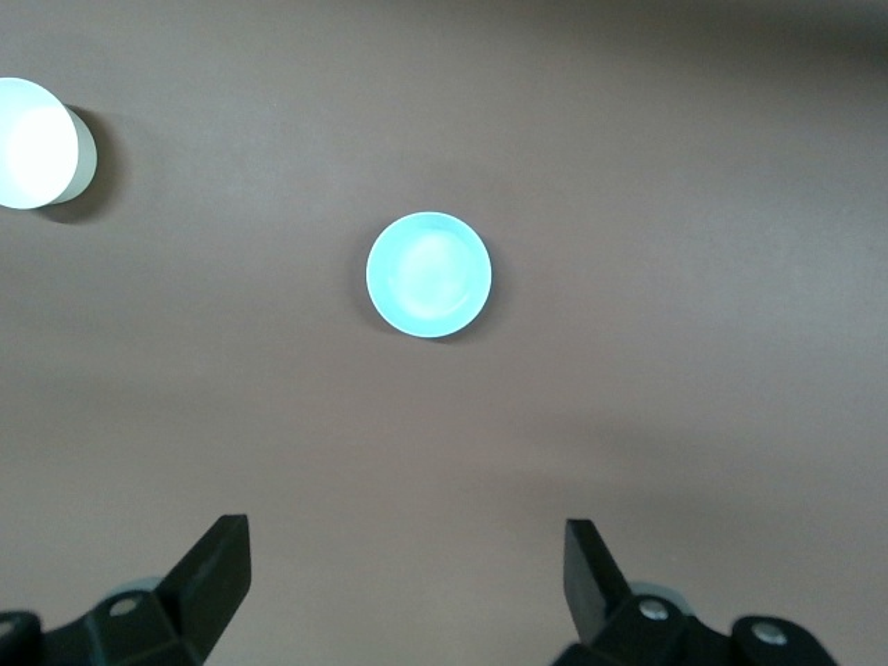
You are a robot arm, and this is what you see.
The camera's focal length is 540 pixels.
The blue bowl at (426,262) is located 16.2 inches from the end effector's fingertips.
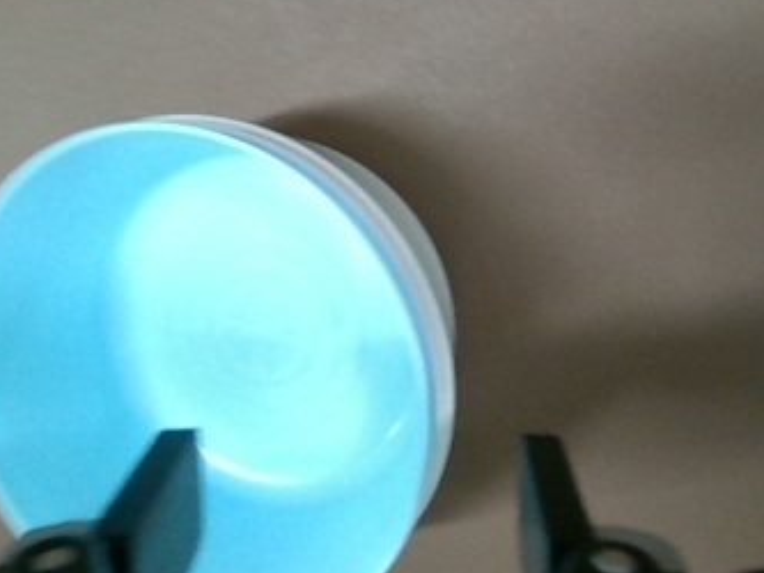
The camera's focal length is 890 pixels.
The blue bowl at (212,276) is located 3.6 inches from the end effector's fingertips.
